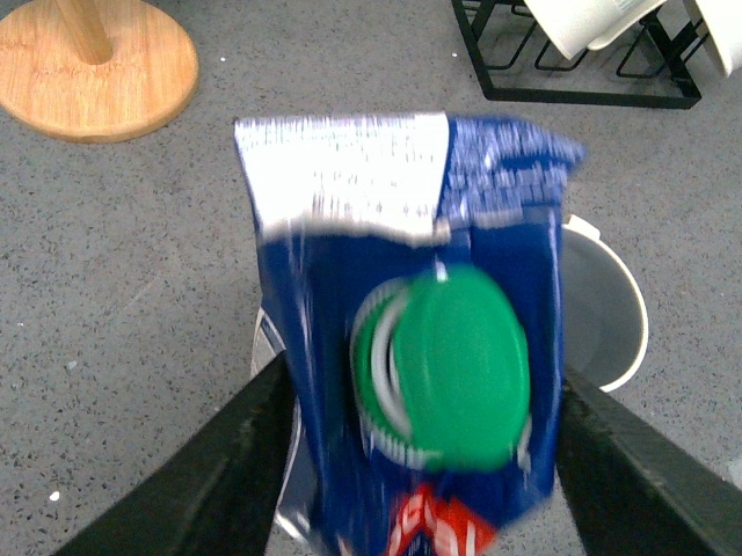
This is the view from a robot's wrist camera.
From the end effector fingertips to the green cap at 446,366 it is 3.2 cm.
